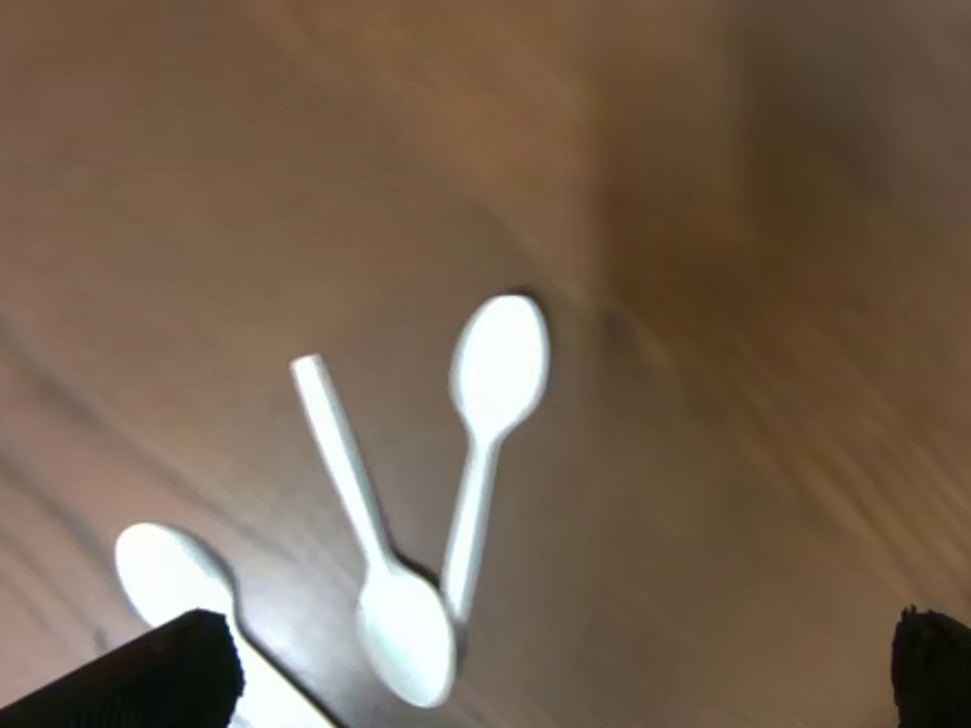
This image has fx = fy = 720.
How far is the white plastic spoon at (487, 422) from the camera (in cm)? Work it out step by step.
True size ≈ 14.8 cm
Opposite edges: (448, 602), (516, 296)
Apparent size = √((516 − 448)² + (602 − 296)²) = 313 px
Depth = focal length × true size ÷ apparent size = 720 × 14.8 ÷ 313 = 34.0 cm
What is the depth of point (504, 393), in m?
0.340
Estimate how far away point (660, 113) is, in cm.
35.9
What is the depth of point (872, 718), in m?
0.356
